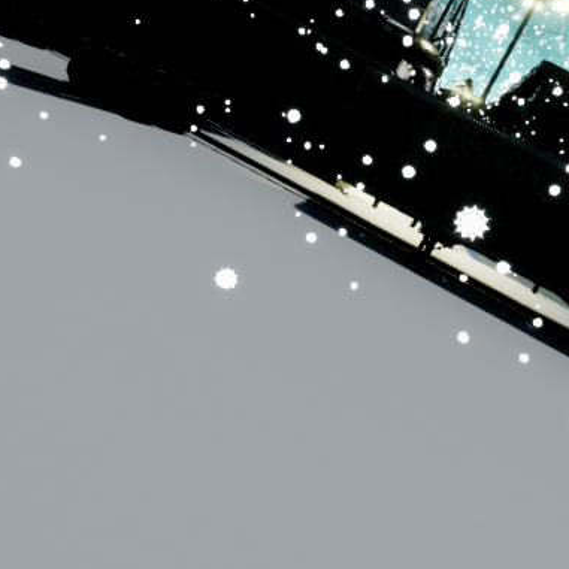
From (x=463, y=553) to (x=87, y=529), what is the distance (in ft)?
8.12

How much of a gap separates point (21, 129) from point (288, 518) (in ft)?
23.4

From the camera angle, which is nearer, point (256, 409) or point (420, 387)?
point (256, 409)

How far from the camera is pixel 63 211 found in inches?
220

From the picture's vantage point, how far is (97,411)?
127 inches

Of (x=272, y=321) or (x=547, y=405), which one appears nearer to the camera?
(x=272, y=321)

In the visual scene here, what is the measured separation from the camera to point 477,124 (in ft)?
34.4

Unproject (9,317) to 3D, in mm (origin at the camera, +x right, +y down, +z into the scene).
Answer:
(-1877, 193, 3642)

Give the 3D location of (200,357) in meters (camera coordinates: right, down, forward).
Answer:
(-0.67, 0.58, 4.22)

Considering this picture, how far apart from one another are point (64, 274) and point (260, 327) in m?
1.91

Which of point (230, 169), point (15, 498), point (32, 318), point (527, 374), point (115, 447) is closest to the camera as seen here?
point (15, 498)

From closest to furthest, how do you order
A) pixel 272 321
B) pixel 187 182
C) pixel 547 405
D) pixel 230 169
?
pixel 272 321
pixel 547 405
pixel 187 182
pixel 230 169

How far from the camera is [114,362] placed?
3689mm

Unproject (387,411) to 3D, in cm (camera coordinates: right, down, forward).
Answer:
(103, 122, 481)

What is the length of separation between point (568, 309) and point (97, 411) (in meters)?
19.1

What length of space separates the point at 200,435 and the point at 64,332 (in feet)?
4.15

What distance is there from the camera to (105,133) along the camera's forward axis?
9889 millimetres

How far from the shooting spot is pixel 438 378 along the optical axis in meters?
6.14

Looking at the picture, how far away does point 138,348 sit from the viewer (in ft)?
13.0

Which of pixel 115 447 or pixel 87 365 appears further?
pixel 87 365

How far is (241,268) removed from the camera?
6512mm

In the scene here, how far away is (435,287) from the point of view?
11.3 metres

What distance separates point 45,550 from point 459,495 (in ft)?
10.0
